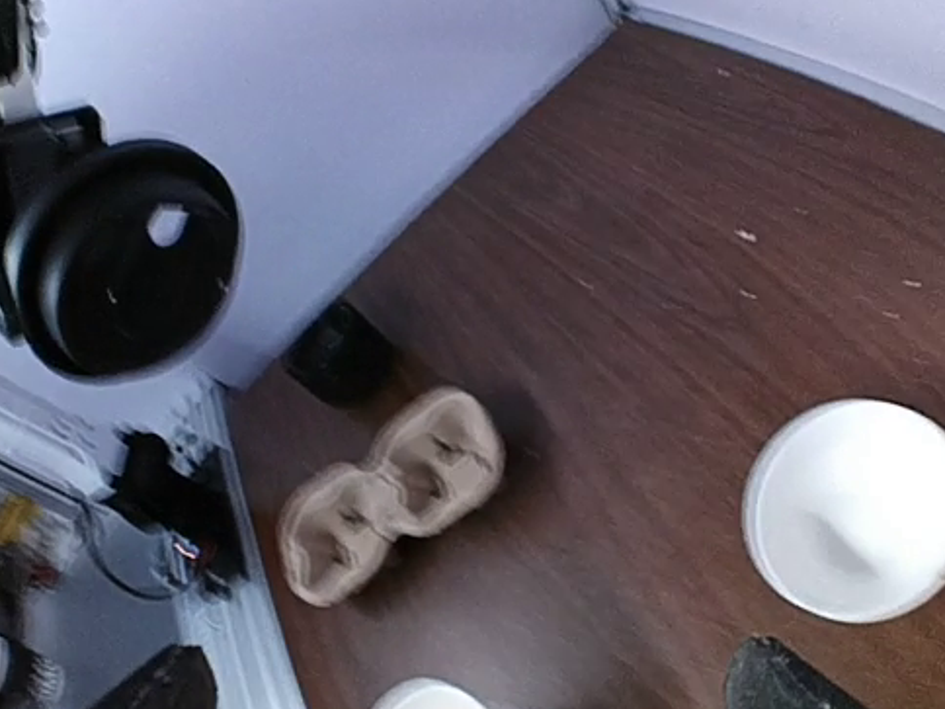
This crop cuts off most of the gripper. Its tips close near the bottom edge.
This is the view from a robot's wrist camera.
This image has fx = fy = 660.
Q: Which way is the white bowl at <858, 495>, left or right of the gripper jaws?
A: The side of the gripper that the white bowl at <858, 495> is on is the right.
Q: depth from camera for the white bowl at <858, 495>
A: In this image, the depth of the white bowl at <858, 495> is roughly 32.8 centimeters.
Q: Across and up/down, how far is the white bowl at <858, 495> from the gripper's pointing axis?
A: The in-plane displacement from the gripper axis to the white bowl at <858, 495> amounts to 22.5 centimeters to the right and 12.9 centimeters down.
